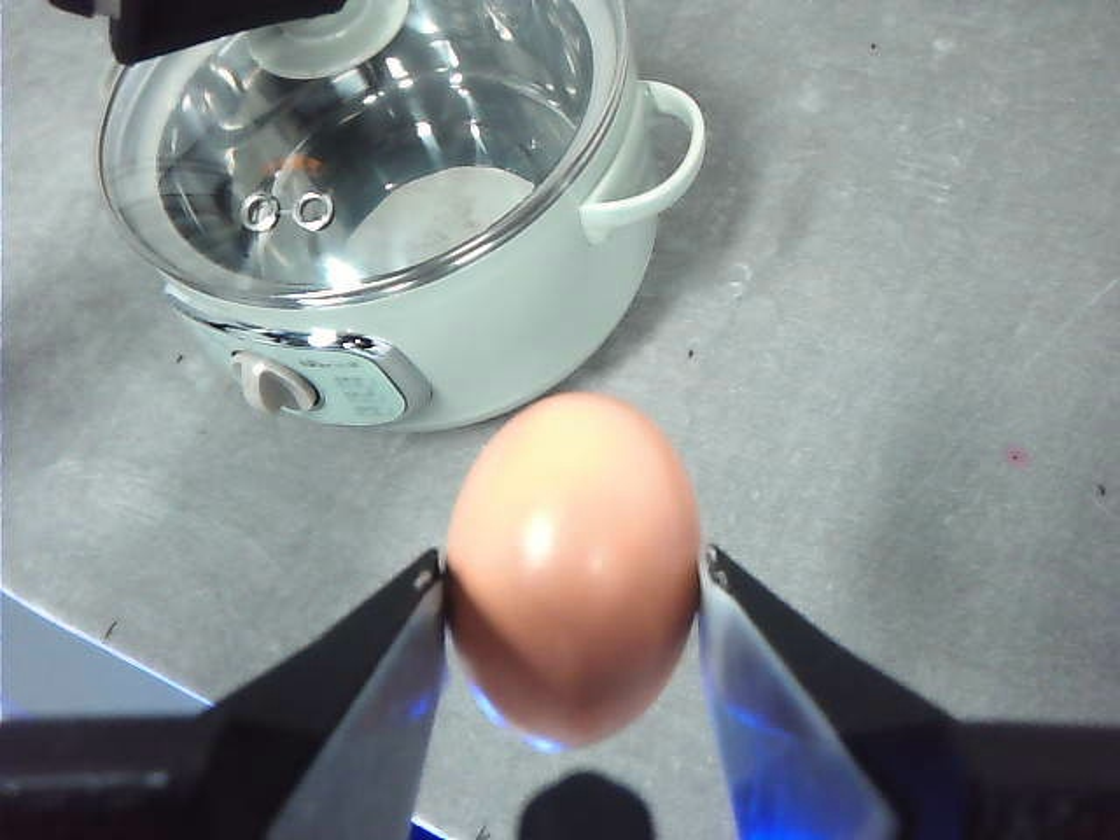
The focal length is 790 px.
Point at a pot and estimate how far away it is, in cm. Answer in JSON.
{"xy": [473, 333], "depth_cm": 33.0}
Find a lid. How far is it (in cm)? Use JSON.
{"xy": [403, 140], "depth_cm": 46.7}
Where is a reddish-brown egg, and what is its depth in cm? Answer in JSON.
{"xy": [569, 560], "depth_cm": 10.9}
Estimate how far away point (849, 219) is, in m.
0.437
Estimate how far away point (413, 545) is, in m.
0.398
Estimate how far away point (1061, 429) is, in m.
0.369
